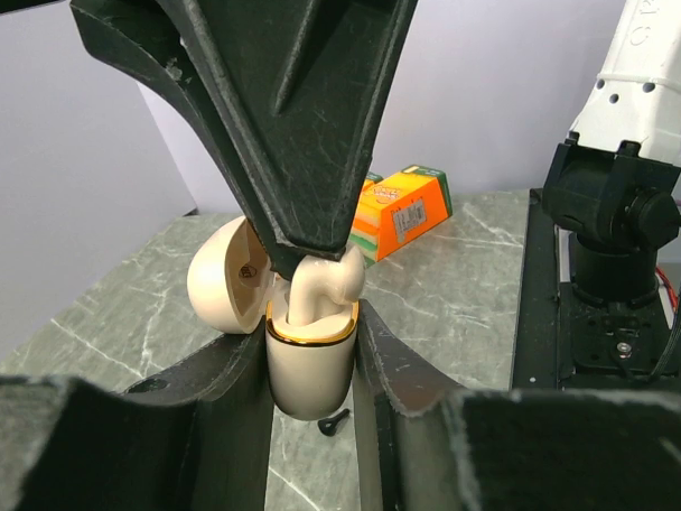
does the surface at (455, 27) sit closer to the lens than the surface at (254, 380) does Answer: No.
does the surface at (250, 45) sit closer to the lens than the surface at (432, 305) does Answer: Yes.
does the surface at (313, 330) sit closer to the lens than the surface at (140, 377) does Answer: Yes.
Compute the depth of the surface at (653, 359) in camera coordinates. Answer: 13 in.
